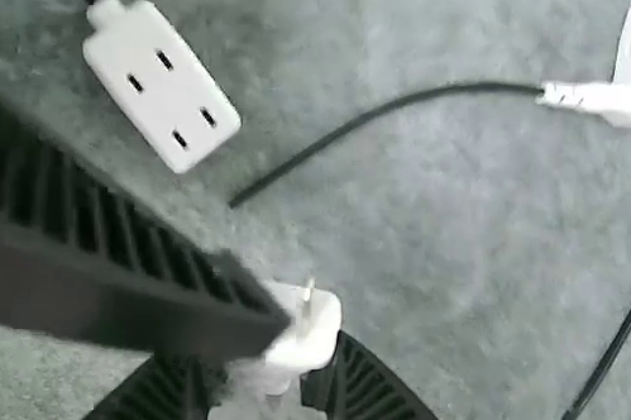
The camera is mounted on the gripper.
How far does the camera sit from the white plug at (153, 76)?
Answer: 0.185 meters
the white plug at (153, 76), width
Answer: 0.030 meters
